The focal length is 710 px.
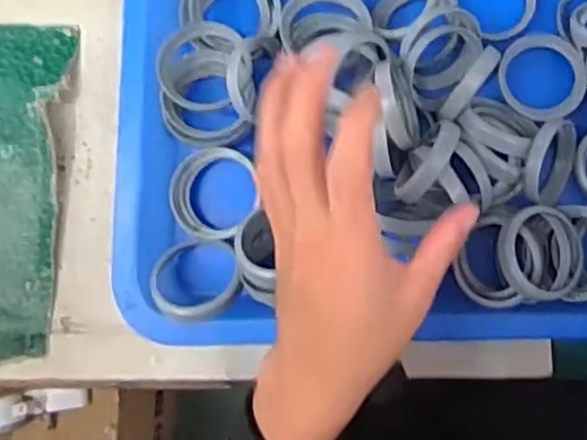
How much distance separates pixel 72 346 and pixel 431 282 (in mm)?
300

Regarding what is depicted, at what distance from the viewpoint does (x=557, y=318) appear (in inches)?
17.44

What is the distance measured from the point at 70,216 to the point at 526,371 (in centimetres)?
32.9

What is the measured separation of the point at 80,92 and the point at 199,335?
19.4cm

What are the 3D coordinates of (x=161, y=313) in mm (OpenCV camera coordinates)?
(-79, 57, 484)

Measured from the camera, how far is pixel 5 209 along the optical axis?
54.0cm

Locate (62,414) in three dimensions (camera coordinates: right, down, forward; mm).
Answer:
(-361, 308, 1305)

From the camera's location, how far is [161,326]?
0.489 meters

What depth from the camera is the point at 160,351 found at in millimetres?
514

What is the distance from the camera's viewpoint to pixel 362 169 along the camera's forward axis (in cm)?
29.1

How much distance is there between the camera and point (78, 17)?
0.537 meters

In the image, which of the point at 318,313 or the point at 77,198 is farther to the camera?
the point at 77,198

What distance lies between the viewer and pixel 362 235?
301 mm

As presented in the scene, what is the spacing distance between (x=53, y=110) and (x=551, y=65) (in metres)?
0.350

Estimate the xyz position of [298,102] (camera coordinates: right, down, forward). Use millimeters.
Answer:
(3, -51, 308)

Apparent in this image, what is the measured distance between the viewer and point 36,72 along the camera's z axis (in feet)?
1.768

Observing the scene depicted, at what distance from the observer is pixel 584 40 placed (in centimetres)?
44.2

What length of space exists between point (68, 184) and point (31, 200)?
0.084ft

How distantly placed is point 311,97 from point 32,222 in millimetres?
293
